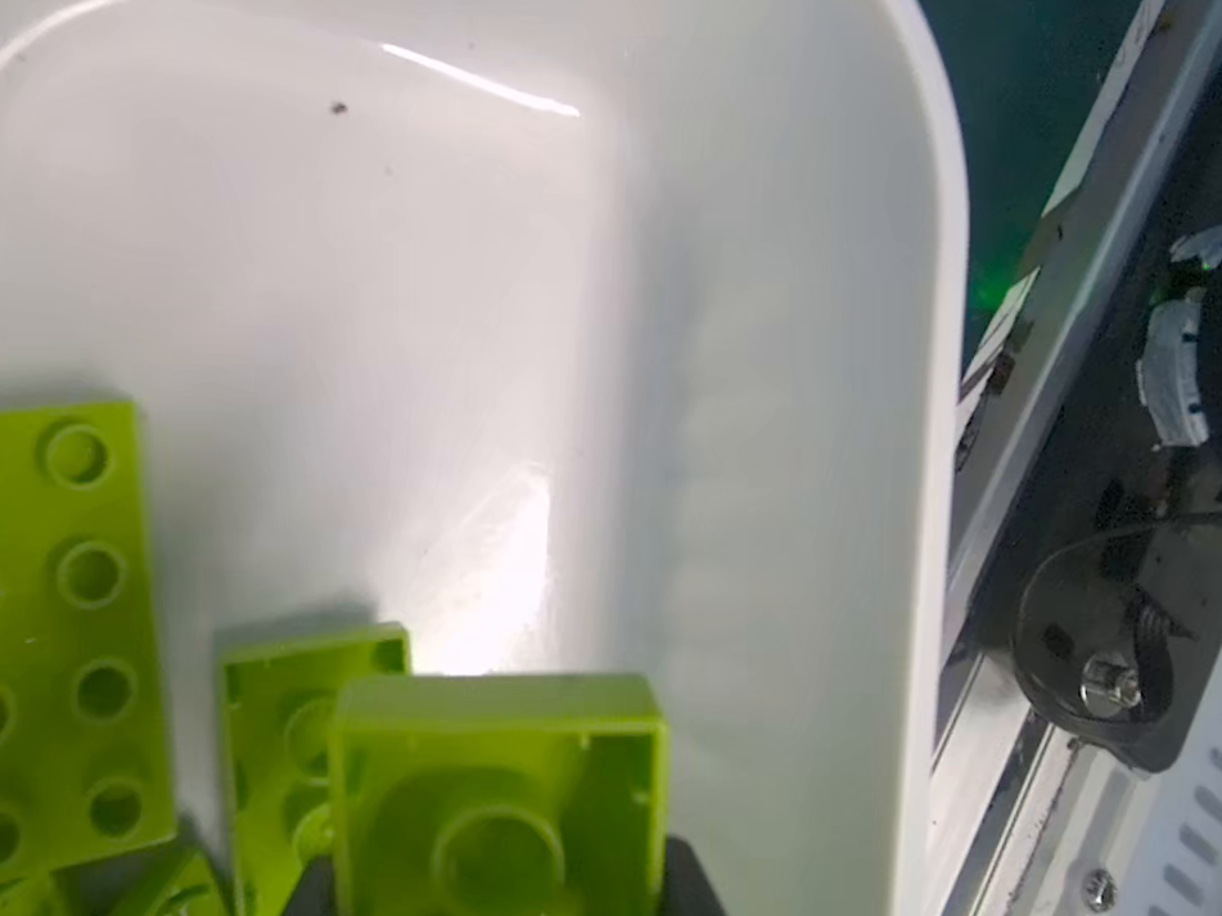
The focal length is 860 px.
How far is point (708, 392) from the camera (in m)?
0.171
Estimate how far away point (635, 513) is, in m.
0.174
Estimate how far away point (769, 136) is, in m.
0.153
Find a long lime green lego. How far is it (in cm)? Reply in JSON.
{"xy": [496, 781], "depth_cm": 7.4}
